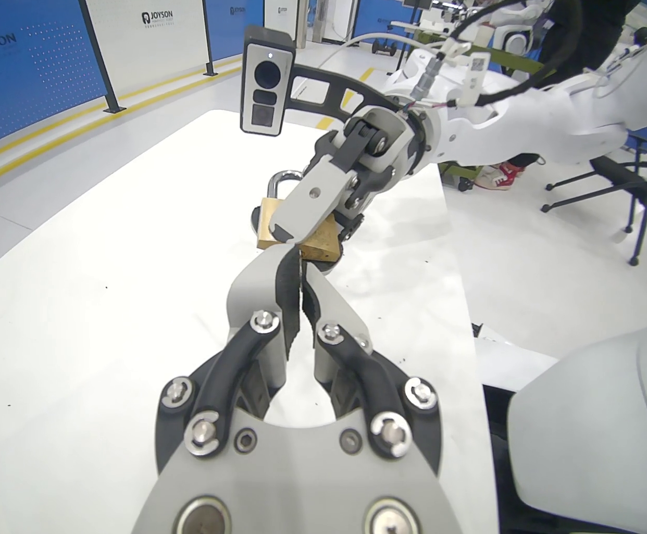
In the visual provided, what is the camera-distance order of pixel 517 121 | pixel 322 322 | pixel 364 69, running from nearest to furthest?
pixel 322 322
pixel 517 121
pixel 364 69

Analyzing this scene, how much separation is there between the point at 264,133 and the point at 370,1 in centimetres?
593.9

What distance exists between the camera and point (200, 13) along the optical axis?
228.1 cm

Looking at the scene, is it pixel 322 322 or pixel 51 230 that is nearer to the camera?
pixel 322 322

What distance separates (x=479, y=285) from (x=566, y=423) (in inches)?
45.37

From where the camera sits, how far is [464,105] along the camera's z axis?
0.156 meters

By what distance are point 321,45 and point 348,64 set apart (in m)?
1.169

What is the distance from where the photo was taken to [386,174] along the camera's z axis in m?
0.148

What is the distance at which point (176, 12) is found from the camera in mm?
2035

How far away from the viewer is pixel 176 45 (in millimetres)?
2198

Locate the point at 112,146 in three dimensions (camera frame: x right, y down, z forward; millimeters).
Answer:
(-1464, -845, 1559)

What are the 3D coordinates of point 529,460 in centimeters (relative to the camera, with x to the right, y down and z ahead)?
(24.6, 23.0, 28.6)

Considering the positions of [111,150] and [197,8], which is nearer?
[111,150]

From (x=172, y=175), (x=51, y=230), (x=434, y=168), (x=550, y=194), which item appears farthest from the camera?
(x=550, y=194)

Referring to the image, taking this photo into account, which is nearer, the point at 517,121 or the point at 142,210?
the point at 517,121

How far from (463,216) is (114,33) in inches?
115.35

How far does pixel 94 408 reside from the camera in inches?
7.42

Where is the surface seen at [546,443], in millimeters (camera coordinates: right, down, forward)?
(249, 196, 269)

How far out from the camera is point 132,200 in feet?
1.179

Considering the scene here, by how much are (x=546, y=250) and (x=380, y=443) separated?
2041 millimetres

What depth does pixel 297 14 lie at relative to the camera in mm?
3863

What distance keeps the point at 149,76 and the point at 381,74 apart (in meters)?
3.124

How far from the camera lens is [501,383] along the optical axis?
0.539 meters
